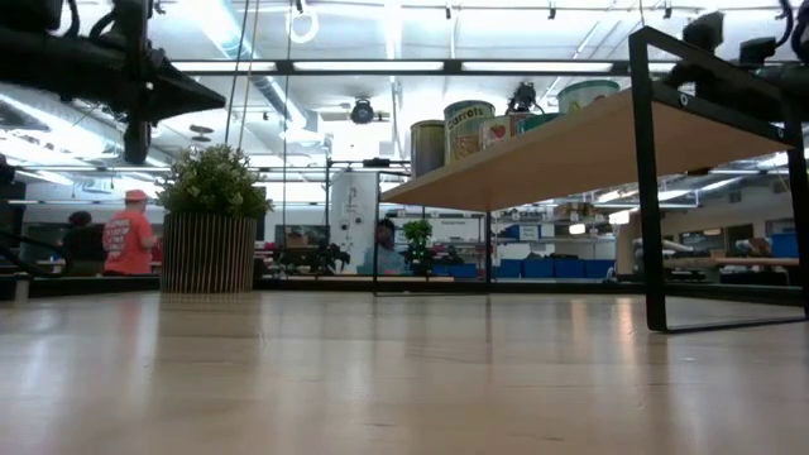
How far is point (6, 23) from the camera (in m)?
0.378
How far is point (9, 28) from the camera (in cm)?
37.6
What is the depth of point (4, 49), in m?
0.372
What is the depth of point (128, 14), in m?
0.373
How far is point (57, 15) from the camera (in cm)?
40.9
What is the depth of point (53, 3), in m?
0.401
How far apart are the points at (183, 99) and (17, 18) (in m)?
0.155
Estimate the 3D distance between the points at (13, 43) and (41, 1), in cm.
5.1
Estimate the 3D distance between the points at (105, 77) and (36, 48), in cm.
5.6
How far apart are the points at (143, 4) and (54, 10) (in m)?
0.110
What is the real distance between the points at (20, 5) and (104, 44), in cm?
6.6
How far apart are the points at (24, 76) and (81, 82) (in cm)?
4.5
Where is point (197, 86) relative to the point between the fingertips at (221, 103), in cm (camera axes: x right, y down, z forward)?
-1.9, -1.3, -1.8
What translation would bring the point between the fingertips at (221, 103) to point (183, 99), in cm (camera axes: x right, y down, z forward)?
-3.4, 0.2, -1.9
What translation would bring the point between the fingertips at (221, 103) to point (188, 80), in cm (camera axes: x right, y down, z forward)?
-2.8, -1.9, -2.0
